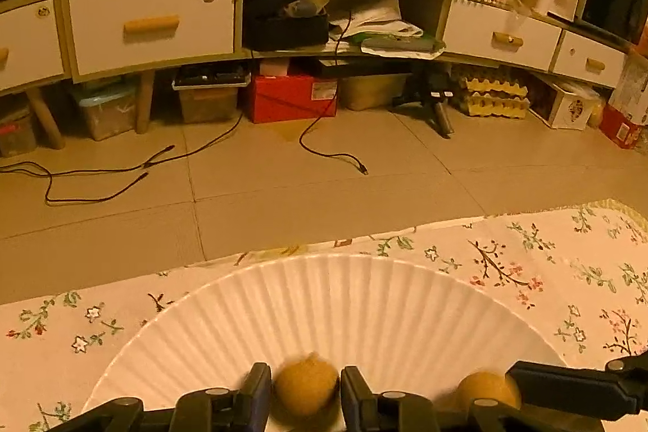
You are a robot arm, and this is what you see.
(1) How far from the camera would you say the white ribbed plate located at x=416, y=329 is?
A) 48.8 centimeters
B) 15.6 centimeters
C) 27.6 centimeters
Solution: B
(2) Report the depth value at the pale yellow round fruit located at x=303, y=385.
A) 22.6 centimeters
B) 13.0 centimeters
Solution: B
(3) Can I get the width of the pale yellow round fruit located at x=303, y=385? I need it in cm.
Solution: 2.0 centimeters.
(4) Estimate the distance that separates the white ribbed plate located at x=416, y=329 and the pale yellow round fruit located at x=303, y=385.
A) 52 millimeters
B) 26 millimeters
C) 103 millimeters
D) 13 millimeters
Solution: A
